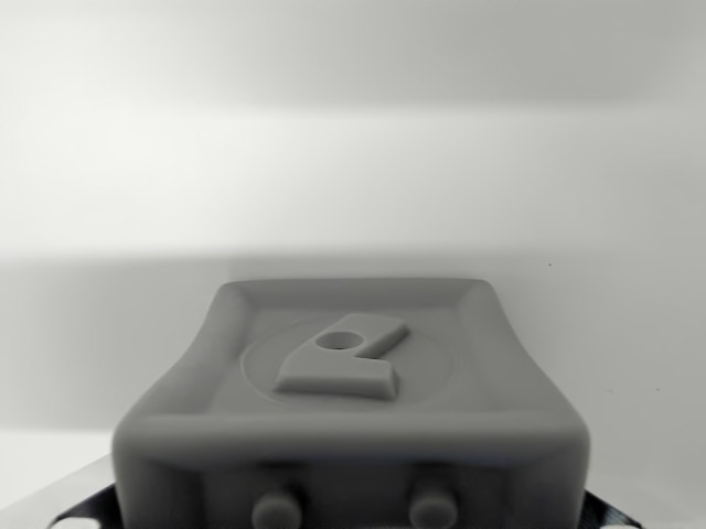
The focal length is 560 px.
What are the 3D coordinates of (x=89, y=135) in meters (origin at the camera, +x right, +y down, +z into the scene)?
(-0.051, -0.025, 0.106)

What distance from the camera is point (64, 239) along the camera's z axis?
112mm

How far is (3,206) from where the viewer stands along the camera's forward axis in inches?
4.34

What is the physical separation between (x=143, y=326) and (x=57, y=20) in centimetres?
6.0

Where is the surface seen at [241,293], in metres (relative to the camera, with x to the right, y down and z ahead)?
(-0.022, 0.005, 0.103)

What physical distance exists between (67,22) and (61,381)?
7.2 centimetres

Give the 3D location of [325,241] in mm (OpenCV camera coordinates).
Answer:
(-7, -5, 112)

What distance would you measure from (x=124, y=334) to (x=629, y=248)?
105mm

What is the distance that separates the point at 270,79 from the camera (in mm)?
103

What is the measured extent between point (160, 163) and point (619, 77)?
3.43 inches

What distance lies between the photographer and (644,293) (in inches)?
4.51

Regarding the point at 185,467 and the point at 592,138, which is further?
the point at 592,138

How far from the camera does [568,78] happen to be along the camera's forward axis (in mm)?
103

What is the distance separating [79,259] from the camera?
0.371 feet

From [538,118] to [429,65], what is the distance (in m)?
0.02

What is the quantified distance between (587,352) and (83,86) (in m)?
0.11

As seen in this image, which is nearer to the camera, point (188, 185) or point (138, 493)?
point (138, 493)

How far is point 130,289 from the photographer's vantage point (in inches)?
4.52

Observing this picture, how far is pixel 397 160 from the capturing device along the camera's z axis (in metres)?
0.11

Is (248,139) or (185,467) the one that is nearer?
(185,467)

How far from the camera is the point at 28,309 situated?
116mm
